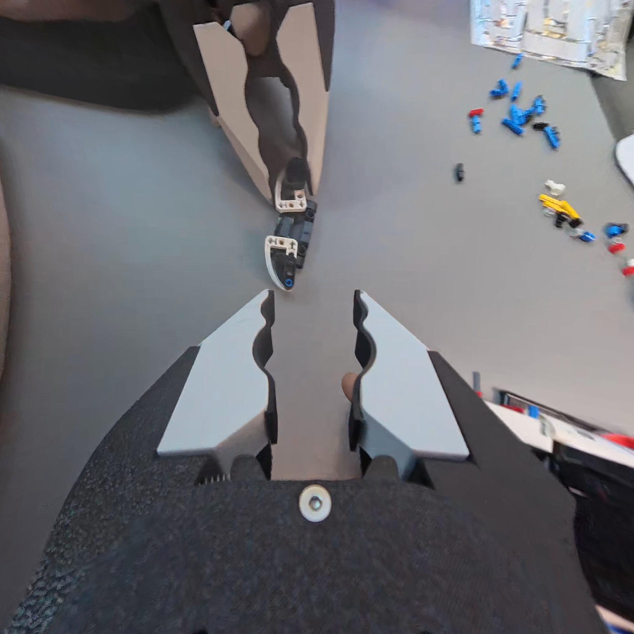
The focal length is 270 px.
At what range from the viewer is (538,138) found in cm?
27.8

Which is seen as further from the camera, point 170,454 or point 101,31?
point 101,31

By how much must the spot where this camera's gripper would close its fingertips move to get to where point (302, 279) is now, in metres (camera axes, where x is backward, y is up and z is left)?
(-0.055, 0.015, 0.011)

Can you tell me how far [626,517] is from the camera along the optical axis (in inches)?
4.99

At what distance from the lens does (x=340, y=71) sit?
25.5cm

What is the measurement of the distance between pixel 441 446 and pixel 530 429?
0.151 metres

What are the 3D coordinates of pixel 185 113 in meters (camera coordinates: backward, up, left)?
(-0.220, 0.169, 0.109)

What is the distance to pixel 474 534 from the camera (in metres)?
0.046

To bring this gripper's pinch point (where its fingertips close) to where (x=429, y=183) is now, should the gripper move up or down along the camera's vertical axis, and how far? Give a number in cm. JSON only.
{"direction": "up", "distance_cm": 10.8}

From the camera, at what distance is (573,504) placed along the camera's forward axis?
14.1 cm

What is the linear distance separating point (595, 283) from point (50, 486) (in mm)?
450

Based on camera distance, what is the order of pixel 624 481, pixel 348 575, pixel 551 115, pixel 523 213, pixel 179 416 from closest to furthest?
pixel 348 575 < pixel 179 416 < pixel 624 481 < pixel 523 213 < pixel 551 115

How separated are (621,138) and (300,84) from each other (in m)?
0.378

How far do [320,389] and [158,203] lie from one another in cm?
18.6

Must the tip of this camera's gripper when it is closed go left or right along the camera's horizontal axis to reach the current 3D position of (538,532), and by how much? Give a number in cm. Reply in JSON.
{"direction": "right", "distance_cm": 4.1}

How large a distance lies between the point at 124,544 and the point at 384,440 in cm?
5.5

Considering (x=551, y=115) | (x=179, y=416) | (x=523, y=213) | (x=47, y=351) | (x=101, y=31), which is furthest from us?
(x=551, y=115)

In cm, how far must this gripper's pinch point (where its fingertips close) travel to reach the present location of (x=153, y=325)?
11.9

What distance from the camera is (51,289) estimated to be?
0.179m

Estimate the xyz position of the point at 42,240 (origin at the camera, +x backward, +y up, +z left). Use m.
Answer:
(-0.184, 0.053, 0.189)

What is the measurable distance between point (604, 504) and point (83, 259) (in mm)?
341

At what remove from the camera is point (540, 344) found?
0.229 metres

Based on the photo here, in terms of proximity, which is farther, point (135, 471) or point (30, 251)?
point (30, 251)

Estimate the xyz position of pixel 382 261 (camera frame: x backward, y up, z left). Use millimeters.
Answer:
(-222, 46, -55)

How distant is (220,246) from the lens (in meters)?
0.203

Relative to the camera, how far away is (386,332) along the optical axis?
10.1 cm

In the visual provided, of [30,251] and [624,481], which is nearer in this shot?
[624,481]
